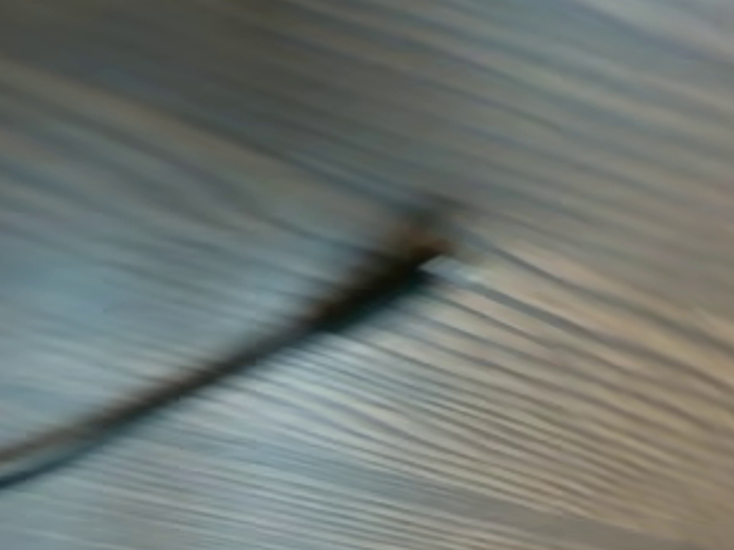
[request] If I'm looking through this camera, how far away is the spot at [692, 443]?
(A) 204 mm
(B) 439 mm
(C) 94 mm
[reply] (A)
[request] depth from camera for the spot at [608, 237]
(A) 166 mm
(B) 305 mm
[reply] (A)
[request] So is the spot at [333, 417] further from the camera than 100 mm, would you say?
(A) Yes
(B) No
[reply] (A)
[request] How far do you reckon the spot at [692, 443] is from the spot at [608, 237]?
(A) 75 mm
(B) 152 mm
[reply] (A)
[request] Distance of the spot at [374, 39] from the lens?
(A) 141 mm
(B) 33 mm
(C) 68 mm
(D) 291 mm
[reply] (A)
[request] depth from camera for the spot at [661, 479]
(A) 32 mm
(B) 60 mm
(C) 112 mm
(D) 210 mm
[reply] (D)
